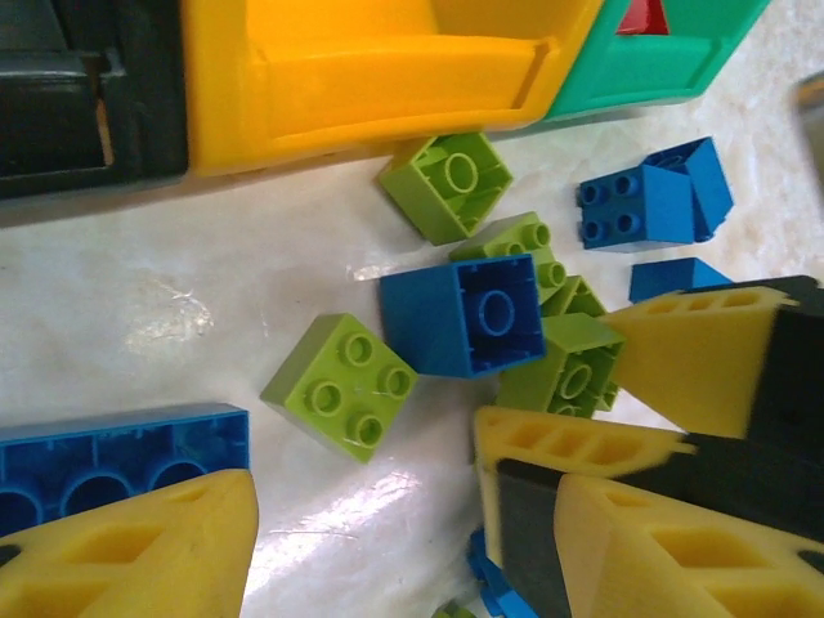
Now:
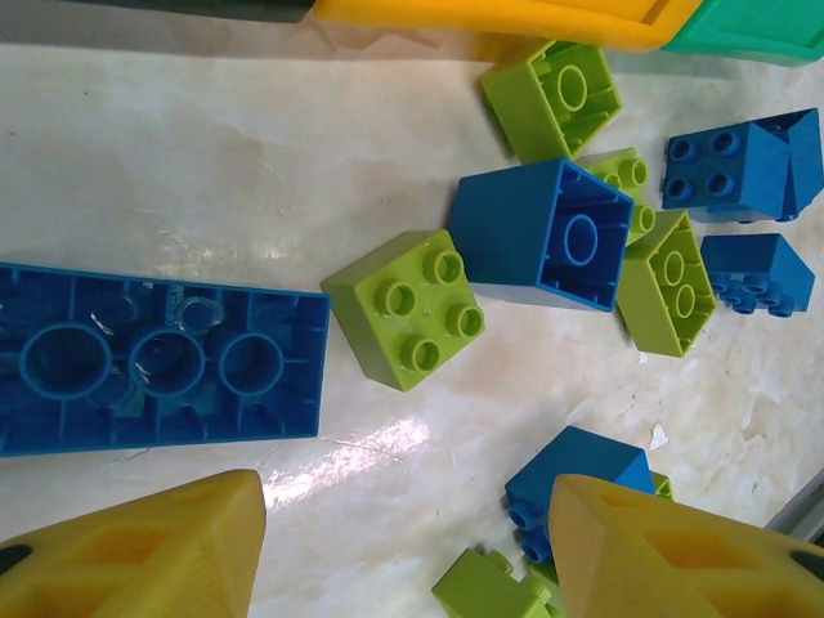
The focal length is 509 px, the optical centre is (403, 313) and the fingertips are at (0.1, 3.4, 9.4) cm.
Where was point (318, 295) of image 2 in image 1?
[237, 413]
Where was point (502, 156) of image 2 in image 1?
[413, 237]
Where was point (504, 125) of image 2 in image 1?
[407, 212]
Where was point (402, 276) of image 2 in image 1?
[326, 374]
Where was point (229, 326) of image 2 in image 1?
[156, 457]
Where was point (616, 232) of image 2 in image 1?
[528, 296]
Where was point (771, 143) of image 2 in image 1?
[667, 179]
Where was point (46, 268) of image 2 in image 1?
out of view
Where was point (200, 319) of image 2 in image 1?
[126, 458]
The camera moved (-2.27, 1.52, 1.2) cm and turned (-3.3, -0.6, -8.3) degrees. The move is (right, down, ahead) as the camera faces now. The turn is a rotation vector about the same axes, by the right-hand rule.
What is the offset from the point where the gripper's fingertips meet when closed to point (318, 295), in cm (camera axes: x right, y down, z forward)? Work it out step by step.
In image 1: (237, 413)
Lens distortion: small
Corrected for the turn = (237, 413) rotated by (3.3, 0.6, 8.3) degrees = (234, 358)
Parallax in x = 234 - 318 = -84 px
Pixels from centre = 234 - 403 = -169 px
Depth = (focal length * move right - pixels from centre * move ahead) / parallax = (509 * (-2.27) - (-169) * 1.2) / (-84) = (-1155.43 - (-202.8)) / (-84) = -952.63 / (-84) = 11.3 cm
Right of the camera = (x - centre x) * depth / focal length = (318 - 403) * 11.3 / 509 = -1.9 cm
Down from the camera = (y - centre y) * depth / focal length = (295 - 313) * 11.3 / 509 = -0.4 cm
Offset = (right, down, depth) - fingertips = (-1.9, -0.4, 11.3) - (0.1, 3.4, 9.4) = (-2.0, -3.8, 1.9) cm
Between the fingers? no
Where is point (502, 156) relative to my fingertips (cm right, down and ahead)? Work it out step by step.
In image 1: (413, 237)
Lens distortion: small
Corrected for the turn = (413, 237) rotated by (3.3, 0.6, 8.3) degrees = (432, 209)
Parallax in x = 432 - 502 = -70 px
Pixels from centre = 432 - 403 = 29 px
Depth = (focal length * move right - pixels from centre * move ahead) / parallax = (509 * (-2.27) - 29 * 1.2) / (-70) = (-1155.43 - 34.8) / (-70) = -1190.23 / (-70) = 17.0 cm
Right of the camera = (x - centre x) * depth / focal length = (502 - 403) * 17.0 / 509 = 3.3 cm
Down from the camera = (y - centre y) * depth / focal length = (156 - 313) * 17.0 / 509 = -5.2 cm
Offset = (right, down, depth) - fingertips = (3.3, -5.2, 17.0) - (0.1, 3.4, 9.4) = (3.2, -8.6, 7.6) cm
Between the fingers? no
